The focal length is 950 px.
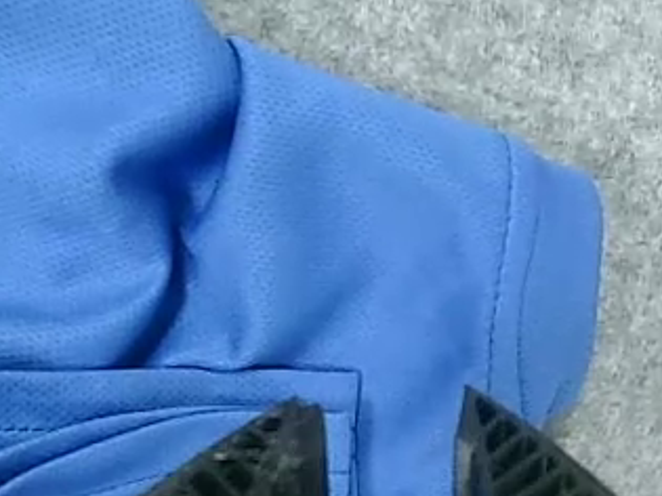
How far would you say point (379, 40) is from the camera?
0.21 metres

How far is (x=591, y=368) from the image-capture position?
0.22 meters

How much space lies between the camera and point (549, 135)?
0.22 meters

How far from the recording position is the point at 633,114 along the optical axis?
219 mm

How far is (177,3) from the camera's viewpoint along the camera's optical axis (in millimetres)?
178

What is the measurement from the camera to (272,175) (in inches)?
7.27

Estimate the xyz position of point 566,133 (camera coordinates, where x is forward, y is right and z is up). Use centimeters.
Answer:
(21.8, 5.4, 2.6)

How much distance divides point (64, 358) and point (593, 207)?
0.11 meters

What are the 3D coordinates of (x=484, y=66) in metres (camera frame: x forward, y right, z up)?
(0.216, 0.035, 0.041)

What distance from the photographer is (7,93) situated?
0.589ft

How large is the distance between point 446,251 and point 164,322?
0.188 ft

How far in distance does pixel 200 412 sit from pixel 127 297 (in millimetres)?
26

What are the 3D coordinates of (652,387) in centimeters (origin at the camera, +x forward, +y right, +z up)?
(21.9, 7.6, -3.3)

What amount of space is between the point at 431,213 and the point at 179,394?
0.200 feet

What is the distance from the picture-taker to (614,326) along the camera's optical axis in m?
0.22

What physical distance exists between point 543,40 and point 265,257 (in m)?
0.09

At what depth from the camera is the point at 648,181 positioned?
22.0 cm

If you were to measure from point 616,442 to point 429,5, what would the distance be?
0.11m
